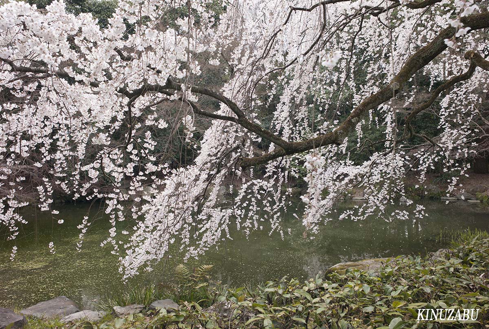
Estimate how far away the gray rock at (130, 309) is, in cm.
313.3
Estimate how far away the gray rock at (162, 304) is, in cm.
309.2
